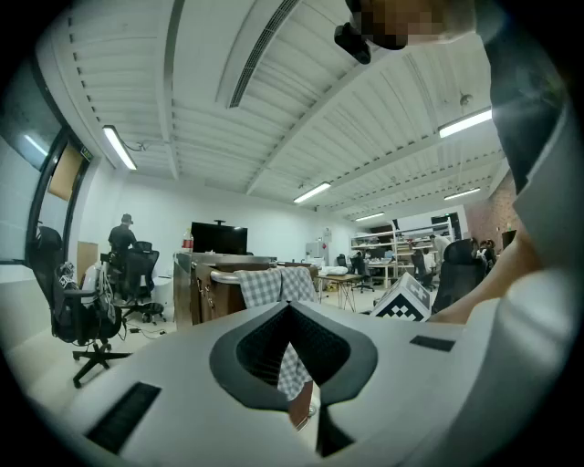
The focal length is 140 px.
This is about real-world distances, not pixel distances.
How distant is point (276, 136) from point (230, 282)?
2.37 m

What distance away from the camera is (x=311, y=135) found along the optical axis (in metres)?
1.94

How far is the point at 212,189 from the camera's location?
3.13 metres

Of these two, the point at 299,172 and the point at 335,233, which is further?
the point at 335,233

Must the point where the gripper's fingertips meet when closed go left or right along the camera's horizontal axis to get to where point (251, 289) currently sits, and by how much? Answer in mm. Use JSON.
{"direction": "left", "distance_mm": 96}

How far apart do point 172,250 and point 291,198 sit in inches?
139.59

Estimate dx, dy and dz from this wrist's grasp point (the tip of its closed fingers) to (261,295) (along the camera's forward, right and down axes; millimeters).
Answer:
(187, -75, 94)

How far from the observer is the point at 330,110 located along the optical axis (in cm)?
146.6

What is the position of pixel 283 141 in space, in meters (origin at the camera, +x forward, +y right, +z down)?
(2.003, -0.114, -1.451)

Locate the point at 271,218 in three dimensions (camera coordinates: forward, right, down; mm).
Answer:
(3977, -552, -372)

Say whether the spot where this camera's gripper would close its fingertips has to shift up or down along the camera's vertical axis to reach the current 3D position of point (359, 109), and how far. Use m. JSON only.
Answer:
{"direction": "up", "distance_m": 1.696}

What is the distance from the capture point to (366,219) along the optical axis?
545.9 centimetres

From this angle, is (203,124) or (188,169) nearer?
(203,124)

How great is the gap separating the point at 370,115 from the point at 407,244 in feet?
15.27

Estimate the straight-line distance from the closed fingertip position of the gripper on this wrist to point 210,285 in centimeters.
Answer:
31.2

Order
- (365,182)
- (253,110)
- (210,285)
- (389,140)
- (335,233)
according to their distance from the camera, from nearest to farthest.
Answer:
(210,285) → (253,110) → (389,140) → (365,182) → (335,233)

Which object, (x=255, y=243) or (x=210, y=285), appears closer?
(x=210, y=285)

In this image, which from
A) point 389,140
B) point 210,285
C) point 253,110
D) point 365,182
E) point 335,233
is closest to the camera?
point 210,285

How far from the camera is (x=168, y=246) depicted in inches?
96.43

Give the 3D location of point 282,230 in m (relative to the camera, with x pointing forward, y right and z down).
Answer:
(4.126, -0.240, -0.026)

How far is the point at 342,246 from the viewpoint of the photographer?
218.89 inches

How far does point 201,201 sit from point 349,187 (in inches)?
153.51

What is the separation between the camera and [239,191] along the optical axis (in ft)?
11.68

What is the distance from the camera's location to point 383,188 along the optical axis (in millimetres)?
3526

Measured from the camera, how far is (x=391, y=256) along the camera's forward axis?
4.12 metres

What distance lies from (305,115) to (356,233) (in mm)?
5587

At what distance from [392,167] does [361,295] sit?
10.844 feet
